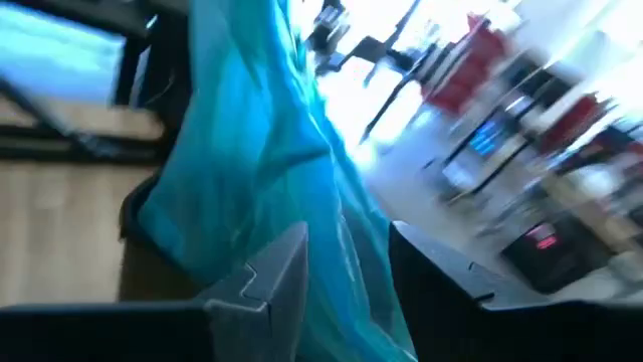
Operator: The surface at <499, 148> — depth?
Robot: approximately 330.9 centimeters
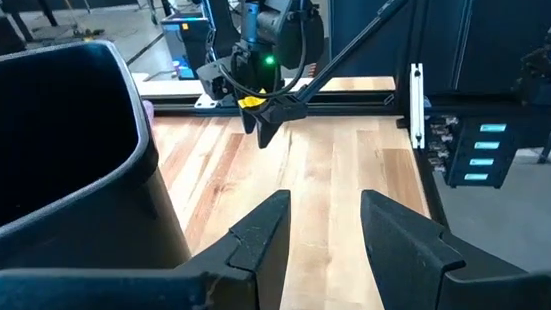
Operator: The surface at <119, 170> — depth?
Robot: approximately 12.8 centimeters
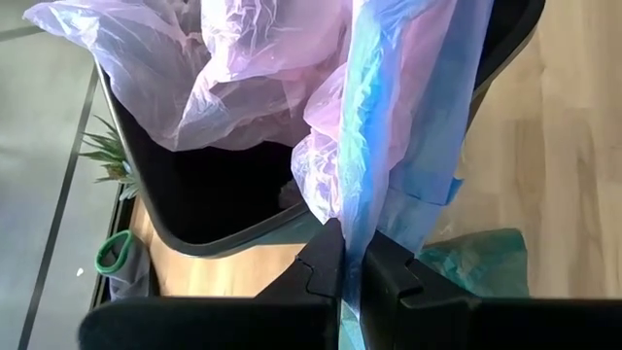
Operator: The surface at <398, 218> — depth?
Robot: approximately 11.0 centimeters
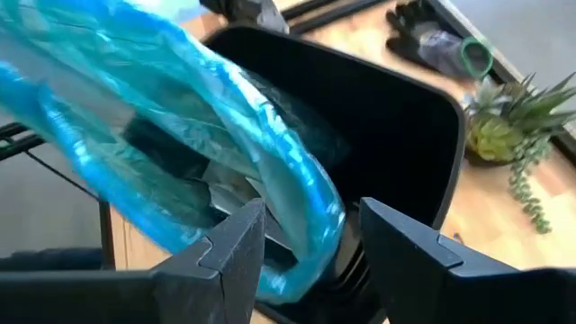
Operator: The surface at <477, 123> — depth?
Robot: approximately 40.3 centimeters
